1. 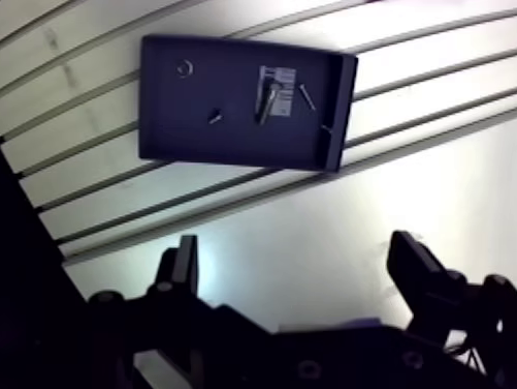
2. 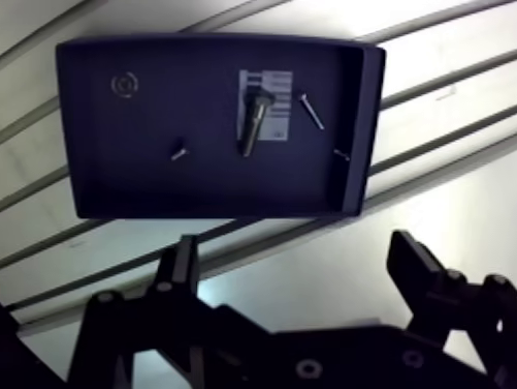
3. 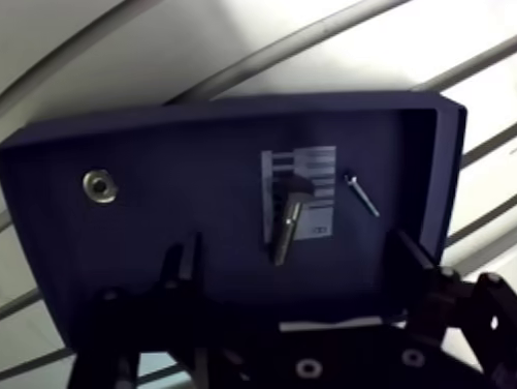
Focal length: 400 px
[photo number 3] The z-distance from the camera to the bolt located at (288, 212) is 0.19 metres.
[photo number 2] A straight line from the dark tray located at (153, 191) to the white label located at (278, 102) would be 0.11 metres long.
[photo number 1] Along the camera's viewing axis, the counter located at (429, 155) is 0.44 metres out.
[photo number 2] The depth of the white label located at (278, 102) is 0.27 metres.
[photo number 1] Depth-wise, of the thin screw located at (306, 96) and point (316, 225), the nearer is the thin screw located at (306, 96).
